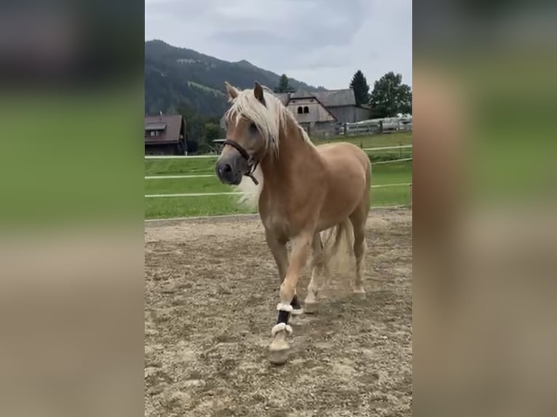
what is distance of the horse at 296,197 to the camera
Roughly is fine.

about 16 feet

